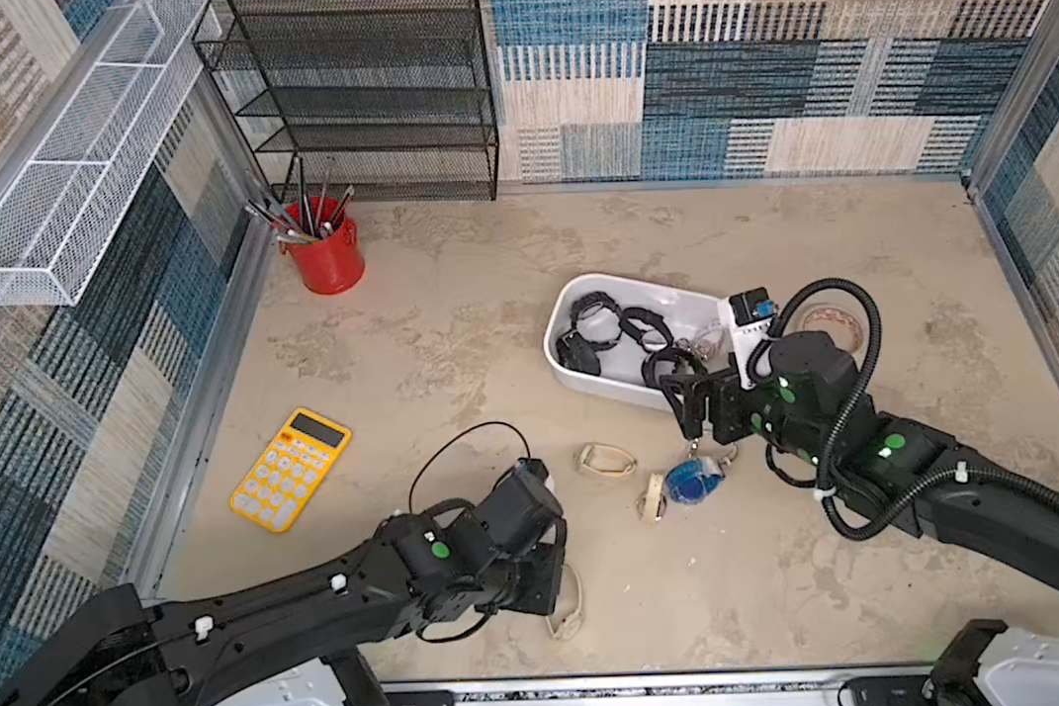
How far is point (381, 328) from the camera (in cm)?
106.7
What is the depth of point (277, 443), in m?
0.94
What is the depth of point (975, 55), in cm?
109.3
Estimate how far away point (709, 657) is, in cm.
79.8
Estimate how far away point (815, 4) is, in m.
1.03
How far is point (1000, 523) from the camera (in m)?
0.52
